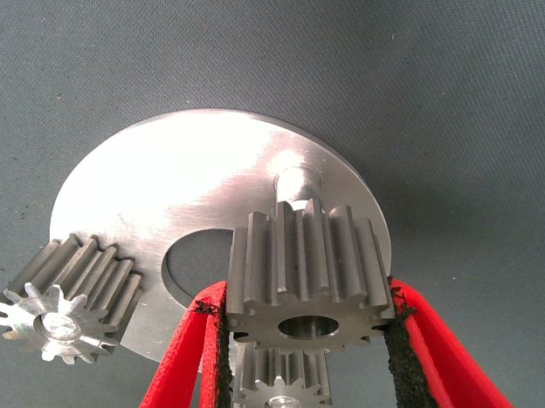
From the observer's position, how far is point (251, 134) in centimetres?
11.0

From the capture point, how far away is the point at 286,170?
0.115 metres

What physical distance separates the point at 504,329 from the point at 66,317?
19.5cm

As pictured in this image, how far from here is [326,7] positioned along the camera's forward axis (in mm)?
97

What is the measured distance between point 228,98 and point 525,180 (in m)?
0.116

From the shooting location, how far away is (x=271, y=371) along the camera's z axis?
13.1 centimetres

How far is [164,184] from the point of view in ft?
0.389

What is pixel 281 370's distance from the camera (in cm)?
13.0

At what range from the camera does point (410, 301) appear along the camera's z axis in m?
0.076

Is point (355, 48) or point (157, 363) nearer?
point (355, 48)

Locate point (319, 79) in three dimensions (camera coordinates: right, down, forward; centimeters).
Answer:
(1.5, -4.0, 10.6)

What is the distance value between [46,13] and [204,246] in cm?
9.2

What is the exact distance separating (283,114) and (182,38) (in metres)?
0.039

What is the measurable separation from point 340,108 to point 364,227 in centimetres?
4.5

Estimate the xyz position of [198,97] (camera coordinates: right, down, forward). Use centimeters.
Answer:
(-2.4, -3.5, 10.9)

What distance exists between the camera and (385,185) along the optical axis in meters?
0.124

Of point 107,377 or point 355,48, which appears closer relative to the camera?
point 355,48

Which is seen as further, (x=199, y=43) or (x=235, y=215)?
(x=235, y=215)

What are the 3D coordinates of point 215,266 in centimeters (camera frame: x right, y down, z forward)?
(-2.4, 2.6, 14.3)

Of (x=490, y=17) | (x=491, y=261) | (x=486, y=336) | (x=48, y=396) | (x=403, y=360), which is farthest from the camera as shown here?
(x=48, y=396)

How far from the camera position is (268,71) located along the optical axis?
0.105 meters

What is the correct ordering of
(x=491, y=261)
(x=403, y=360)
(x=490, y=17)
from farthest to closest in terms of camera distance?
1. (x=491, y=261)
2. (x=490, y=17)
3. (x=403, y=360)

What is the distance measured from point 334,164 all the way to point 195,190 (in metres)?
0.050
